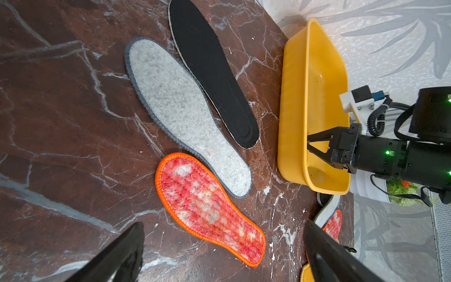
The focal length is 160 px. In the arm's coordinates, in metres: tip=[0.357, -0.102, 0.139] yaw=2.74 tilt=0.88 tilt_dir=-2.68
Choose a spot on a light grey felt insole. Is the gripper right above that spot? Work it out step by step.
Light grey felt insole: pixel (169, 93)
Spot straight below the gripper: (162, 198)
Offset right in the image ≈ 0.001 m
Offset up in the image ≈ 0.122 m
Image right, in the arm's axes = (cos(yaw), sin(yaw)) = (cos(2.74), sin(2.74)) = (-0.920, 0.391)
Image up, in the arm's axes = (-sin(yaw), cos(yaw)) = (-0.391, -0.920)
Move = offset right * image right + offset up * image up = 0.001 * (-0.920, 0.391) + 0.122 * (-0.391, -0.920) = (-0.049, -0.112) m
Target = tip + move = (0.357, -0.102) + (-0.049, -0.112) = (0.308, -0.214) m
Distance to move = sqrt((-0.049)^2 + (-0.112)^2) = 0.122 m
Lined up (within 0.02 m)? 0.122 >= 0.02, so no
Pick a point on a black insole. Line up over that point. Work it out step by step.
Black insole: pixel (199, 48)
Spot straight below the gripper: (162, 198)
Offset right in the image ≈ 0.041 m
Offset up in the image ≈ 0.199 m
Image right, in the arm's axes = (cos(yaw), sin(yaw)) = (cos(2.74), sin(2.74)) = (-0.920, 0.391)
Image up, in the arm's axes = (-sin(yaw), cos(yaw)) = (-0.391, -0.920)
Move = offset right * image right + offset up * image up = 0.041 * (-0.920, 0.391) + 0.199 * (-0.391, -0.920) = (-0.116, -0.167) m
Target = tip + move = (0.357, -0.102) + (-0.116, -0.167) = (0.241, -0.269) m
Distance to move = sqrt((-0.116)^2 + (-0.167)^2) = 0.203 m
Lined up already (within 0.02 m)? 0.203 >= 0.02, so no
